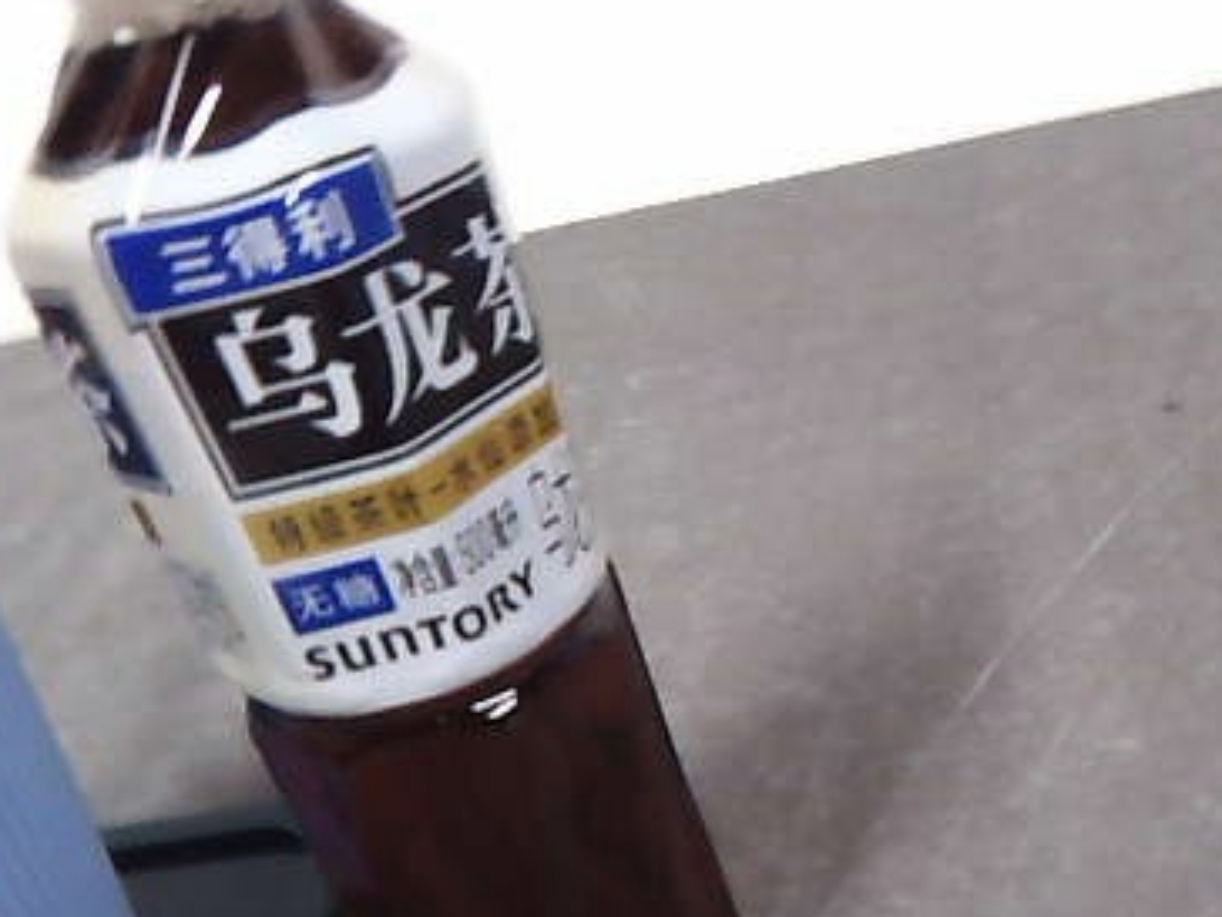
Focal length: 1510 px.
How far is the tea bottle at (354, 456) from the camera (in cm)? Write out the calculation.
Physical span: about 5.6 cm
Endpoints: (159, 552), (545, 364)
Apparent span = sqrt((545 - 159)^2 + (552 - 364)^2) = 429 px
Distance from the camera = focal length * physical span / apparent span = 1510 * 5.6 / 429 = 19.7 cm
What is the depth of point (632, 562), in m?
0.433
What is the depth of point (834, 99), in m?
0.672
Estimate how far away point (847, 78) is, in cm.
66.6
